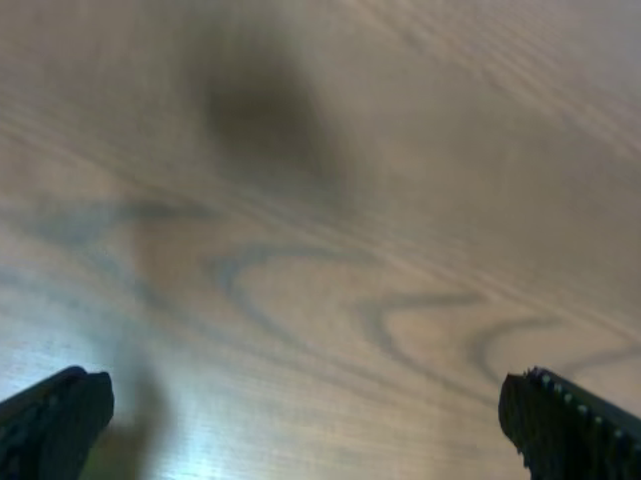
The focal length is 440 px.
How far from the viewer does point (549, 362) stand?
14.47 inches

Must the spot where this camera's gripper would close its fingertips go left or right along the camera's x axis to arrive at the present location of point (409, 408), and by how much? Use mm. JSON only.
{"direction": "right", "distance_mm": 68}

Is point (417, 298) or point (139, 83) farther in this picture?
point (417, 298)

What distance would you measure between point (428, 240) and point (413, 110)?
10.5 cm

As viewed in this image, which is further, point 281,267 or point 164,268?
point 281,267

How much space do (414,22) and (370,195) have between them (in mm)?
155

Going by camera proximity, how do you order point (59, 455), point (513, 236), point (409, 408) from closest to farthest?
1. point (59, 455)
2. point (409, 408)
3. point (513, 236)

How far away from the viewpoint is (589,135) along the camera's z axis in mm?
416

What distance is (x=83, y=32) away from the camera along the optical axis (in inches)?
10.43

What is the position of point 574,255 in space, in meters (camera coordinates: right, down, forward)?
(0.228, 0.014, 0.391)

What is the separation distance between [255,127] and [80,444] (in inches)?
9.51

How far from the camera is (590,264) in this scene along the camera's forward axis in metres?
0.397

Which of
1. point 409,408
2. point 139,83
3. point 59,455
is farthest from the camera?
point 409,408

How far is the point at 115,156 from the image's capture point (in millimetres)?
264

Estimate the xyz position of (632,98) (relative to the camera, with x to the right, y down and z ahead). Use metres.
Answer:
(0.317, -0.145, 0.445)

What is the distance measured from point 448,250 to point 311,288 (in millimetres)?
117

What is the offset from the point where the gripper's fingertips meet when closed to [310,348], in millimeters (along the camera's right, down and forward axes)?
(-3, 40, 200)

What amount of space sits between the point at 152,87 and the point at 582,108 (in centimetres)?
38.7

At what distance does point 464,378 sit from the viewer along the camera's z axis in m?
0.336

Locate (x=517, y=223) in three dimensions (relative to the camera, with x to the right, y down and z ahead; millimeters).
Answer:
(167, -14, 372)

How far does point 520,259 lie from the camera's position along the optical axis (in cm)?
36.8

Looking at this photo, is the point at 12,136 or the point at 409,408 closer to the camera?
the point at 12,136

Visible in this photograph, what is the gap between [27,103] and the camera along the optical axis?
250 millimetres

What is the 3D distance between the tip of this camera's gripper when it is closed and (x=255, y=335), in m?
0.194

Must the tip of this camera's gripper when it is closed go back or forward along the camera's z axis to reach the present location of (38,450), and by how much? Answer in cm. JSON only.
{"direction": "back", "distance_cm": 1.8}

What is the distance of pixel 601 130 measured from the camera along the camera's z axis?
423 mm

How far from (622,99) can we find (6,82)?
527mm
